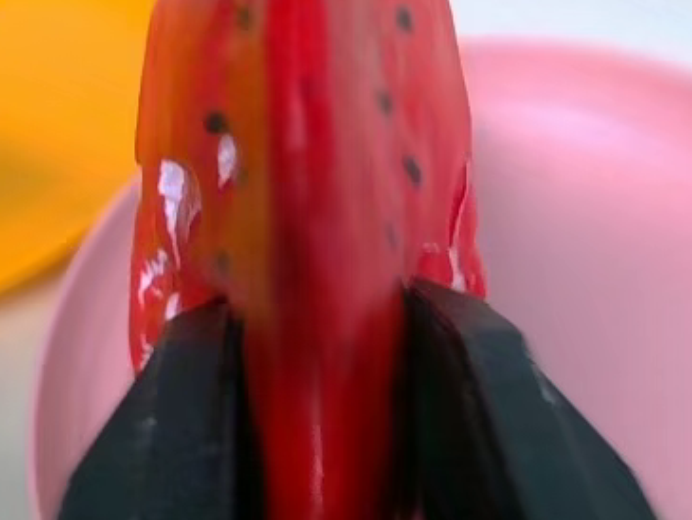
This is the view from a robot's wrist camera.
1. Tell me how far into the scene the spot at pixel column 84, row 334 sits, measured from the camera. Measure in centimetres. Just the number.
18.1
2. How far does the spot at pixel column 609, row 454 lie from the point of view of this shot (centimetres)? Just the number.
6.8
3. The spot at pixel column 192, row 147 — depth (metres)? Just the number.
0.086
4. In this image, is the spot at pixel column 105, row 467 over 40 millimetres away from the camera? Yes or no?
Yes
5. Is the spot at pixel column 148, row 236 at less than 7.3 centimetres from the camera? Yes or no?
No
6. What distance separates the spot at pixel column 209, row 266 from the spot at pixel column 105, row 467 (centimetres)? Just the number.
2.9
